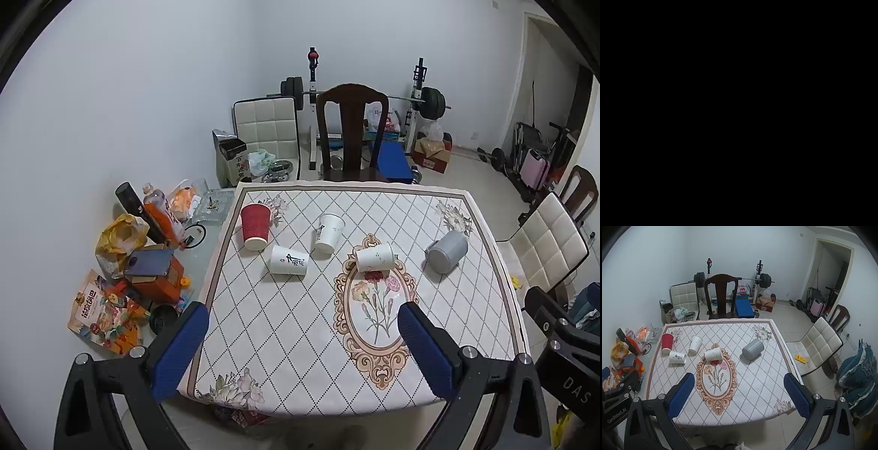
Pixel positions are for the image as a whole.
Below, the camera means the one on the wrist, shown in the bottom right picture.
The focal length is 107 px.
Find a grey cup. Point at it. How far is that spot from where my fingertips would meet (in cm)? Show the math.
Where the fingertips would meet: at (740, 372), depth ≈ 12.9 cm
Grey cup: at (753, 349), depth ≈ 54.5 cm
Forward = object depth - fingertip depth = 54.5 - 12.9 = 41.6 cm
Right of the fingertips ≈ 7.1 cm
Down from the fingertips ≈ -0.4 cm
Straight-line distance = √(forward² + right² + down²) = √(41.6² + 7.1² + (-0.4)²) = 42.2 cm
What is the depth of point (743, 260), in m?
1.691
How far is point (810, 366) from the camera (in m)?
0.917
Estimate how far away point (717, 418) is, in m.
0.374
